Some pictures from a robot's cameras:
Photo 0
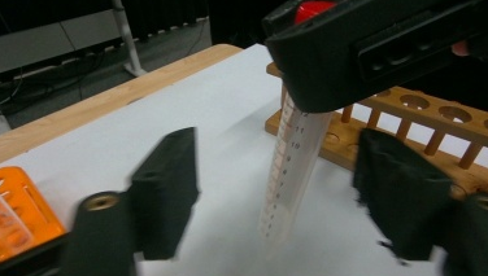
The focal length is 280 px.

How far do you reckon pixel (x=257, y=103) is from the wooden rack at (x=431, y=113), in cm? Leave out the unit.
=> 22
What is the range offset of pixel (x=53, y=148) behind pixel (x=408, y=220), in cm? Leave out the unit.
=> 26
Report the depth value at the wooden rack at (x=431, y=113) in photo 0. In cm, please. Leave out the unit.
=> 21
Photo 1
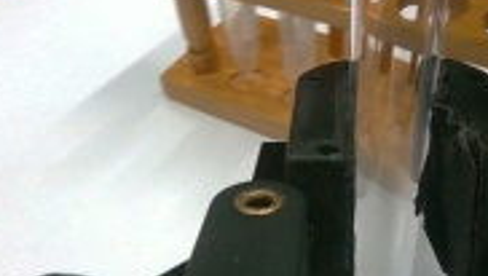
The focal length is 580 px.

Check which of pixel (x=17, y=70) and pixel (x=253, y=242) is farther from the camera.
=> pixel (x=17, y=70)
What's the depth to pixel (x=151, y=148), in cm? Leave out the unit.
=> 29
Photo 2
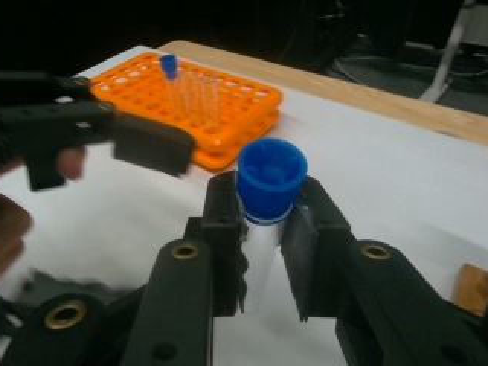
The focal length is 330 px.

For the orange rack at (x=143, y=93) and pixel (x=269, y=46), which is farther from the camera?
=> pixel (x=269, y=46)
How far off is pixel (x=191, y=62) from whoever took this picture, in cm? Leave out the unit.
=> 60
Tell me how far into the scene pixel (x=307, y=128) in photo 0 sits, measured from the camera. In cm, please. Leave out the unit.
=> 10
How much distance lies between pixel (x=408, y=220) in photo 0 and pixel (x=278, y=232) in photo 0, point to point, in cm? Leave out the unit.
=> 7
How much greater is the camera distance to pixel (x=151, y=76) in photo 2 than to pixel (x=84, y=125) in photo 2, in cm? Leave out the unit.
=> 28
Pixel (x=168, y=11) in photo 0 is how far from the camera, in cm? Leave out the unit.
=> 221
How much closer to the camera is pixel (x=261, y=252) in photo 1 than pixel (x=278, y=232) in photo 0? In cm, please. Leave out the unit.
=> 7
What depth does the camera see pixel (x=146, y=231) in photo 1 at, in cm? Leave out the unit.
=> 26
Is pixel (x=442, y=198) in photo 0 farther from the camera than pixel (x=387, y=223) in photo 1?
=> No
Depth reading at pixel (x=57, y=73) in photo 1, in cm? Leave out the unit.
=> 34
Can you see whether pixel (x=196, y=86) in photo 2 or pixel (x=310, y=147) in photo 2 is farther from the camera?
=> pixel (x=310, y=147) in photo 2
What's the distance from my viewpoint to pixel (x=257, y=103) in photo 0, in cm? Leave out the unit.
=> 39
